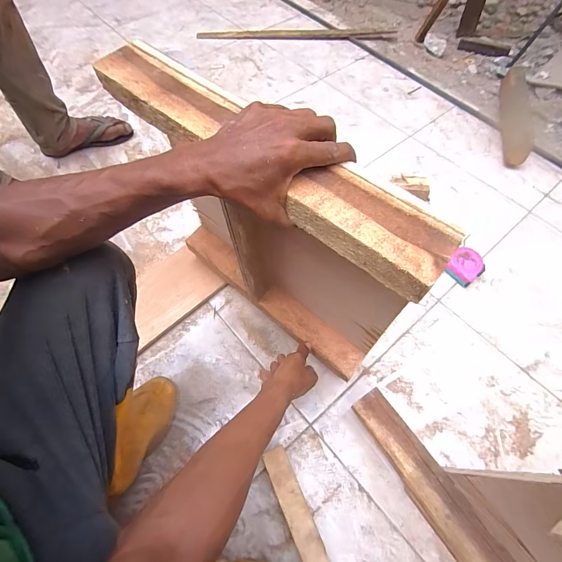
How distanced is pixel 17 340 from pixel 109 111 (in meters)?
1.00

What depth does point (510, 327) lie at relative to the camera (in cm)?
72.4

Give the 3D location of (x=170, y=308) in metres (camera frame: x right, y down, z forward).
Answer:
(-0.241, 0.060, 0.724)

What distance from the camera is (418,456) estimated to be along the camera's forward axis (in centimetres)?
53.3

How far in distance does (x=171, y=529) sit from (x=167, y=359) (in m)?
0.42

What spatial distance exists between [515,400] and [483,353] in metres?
0.10

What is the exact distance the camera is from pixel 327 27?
1.38 m

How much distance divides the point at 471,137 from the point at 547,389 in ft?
2.49

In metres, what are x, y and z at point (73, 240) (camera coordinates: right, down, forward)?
(-0.194, -0.037, 0.310)

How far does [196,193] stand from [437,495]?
0.55 metres

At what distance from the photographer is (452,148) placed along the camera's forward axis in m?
1.01

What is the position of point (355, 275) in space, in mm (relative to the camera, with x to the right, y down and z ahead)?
(99, -8, 440)

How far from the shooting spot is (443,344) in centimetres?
70.8

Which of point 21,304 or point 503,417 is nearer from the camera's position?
point 21,304

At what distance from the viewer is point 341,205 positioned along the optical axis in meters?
0.29

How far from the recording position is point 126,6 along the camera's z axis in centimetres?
144.4

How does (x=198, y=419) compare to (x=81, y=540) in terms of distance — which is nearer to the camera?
(x=81, y=540)

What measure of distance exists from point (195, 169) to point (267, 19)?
5.039 feet

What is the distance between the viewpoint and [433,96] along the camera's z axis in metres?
1.12

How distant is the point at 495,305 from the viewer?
2.470ft

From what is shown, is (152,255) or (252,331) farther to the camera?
(152,255)

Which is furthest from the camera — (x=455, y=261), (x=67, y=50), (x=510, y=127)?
(x=67, y=50)

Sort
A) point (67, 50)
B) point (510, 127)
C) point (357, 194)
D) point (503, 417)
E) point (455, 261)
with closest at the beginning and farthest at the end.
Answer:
1. point (357, 194)
2. point (503, 417)
3. point (455, 261)
4. point (510, 127)
5. point (67, 50)
